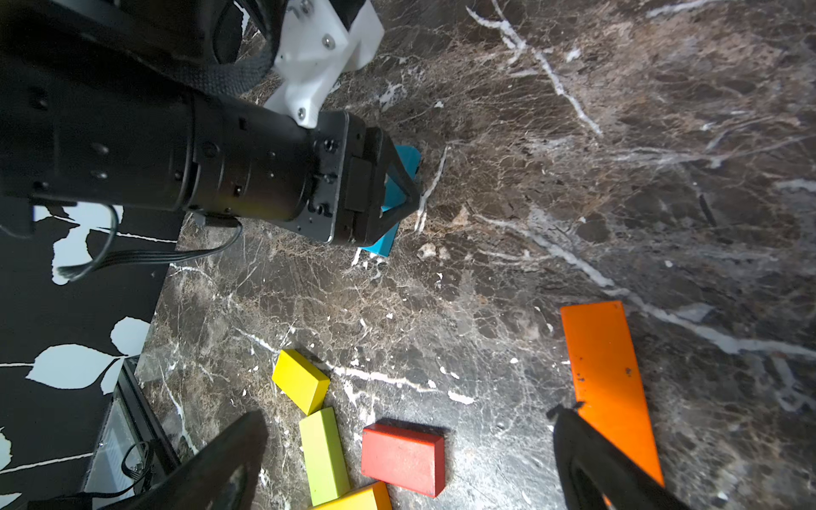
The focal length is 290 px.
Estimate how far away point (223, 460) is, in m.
0.074
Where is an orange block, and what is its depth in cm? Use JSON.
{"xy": [610, 394], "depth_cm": 14.2}
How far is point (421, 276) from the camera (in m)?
0.228
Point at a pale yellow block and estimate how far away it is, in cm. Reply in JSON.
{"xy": [301, 381], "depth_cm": 25.9}
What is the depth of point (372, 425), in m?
0.220
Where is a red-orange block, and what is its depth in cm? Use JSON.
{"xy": [403, 455], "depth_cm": 19.4}
